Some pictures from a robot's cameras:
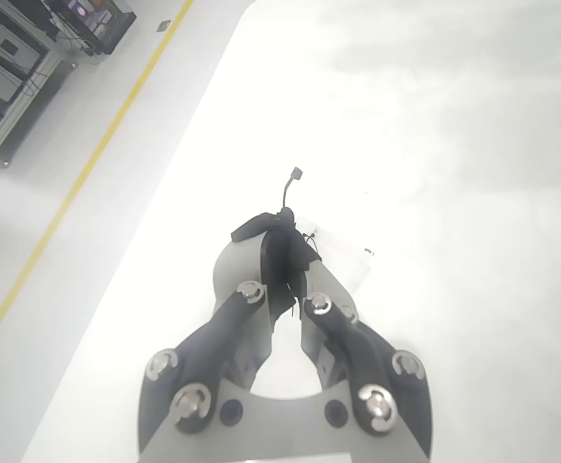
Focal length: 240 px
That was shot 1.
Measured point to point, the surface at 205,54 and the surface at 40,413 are 7.7 feet apart.
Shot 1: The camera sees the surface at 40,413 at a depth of 4.1 feet.
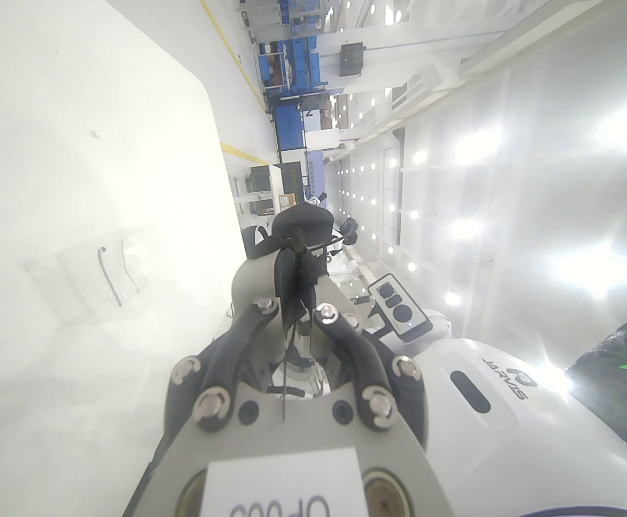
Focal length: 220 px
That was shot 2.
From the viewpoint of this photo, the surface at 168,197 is 1.4 feet away.
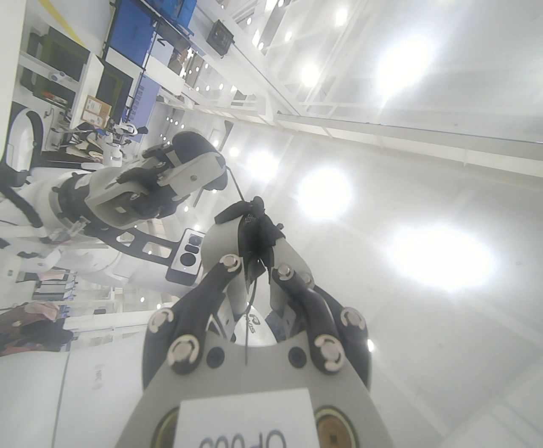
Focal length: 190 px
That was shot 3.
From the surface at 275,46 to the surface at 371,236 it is 16.7 feet.
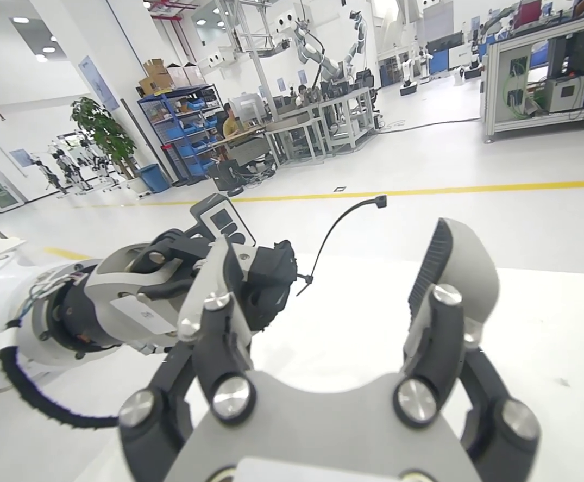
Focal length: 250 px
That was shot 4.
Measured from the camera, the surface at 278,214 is 8.7 feet away.
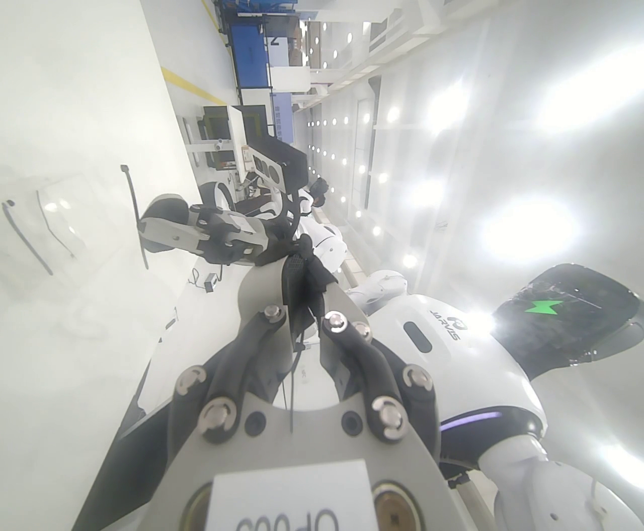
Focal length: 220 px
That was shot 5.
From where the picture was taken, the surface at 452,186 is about 12.4 feet away.
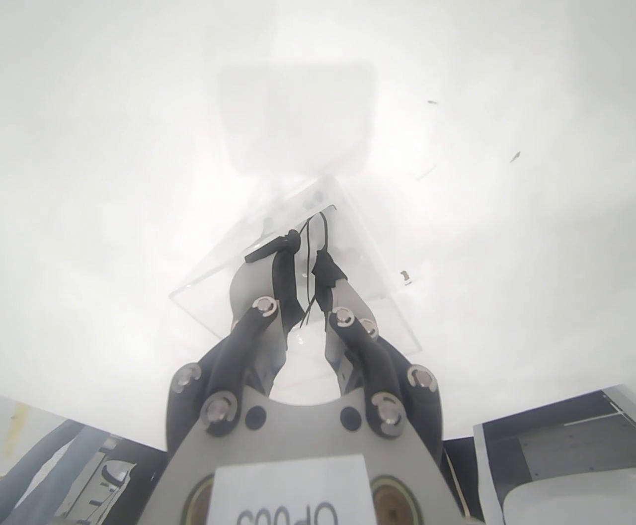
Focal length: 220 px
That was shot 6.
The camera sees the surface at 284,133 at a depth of 0.3 feet.
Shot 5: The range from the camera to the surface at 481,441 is 1.1 feet.
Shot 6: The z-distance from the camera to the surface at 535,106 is 0.3 feet.
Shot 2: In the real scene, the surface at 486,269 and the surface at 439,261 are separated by 3.3 feet, point to point.
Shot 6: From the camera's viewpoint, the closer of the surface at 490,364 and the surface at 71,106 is the surface at 71,106.
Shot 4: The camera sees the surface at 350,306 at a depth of 1.4 feet.
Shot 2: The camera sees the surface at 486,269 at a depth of 11.9 feet.
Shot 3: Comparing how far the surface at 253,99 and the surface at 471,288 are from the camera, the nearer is the surface at 471,288.
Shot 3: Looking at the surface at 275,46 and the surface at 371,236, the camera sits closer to the surface at 371,236.
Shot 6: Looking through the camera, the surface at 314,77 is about 0.3 feet away.
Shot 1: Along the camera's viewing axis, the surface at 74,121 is 7.1 feet out.
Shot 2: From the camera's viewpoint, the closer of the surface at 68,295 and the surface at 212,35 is the surface at 68,295.
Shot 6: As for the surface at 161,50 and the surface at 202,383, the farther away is the surface at 161,50.
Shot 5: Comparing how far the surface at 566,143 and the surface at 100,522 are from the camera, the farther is the surface at 566,143.
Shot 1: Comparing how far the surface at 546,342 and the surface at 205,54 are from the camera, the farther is the surface at 205,54.
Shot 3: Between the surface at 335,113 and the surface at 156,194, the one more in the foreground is the surface at 156,194.
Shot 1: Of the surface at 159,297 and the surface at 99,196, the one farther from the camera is the surface at 99,196.
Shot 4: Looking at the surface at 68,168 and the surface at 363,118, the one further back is the surface at 68,168.
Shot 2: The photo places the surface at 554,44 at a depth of 8.2 feet.
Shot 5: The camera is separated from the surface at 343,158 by 21.6 feet.
